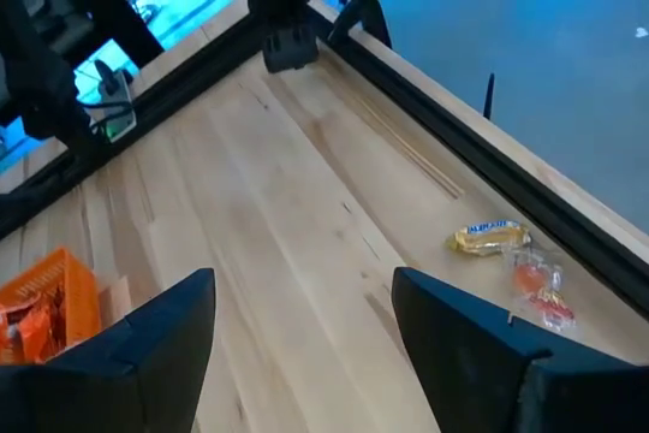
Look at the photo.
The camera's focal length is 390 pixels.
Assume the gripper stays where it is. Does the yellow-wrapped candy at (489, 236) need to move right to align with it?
No.
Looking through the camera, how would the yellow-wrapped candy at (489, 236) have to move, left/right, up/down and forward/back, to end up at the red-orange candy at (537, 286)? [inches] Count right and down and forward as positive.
(0.7, 1.3, -1.2)
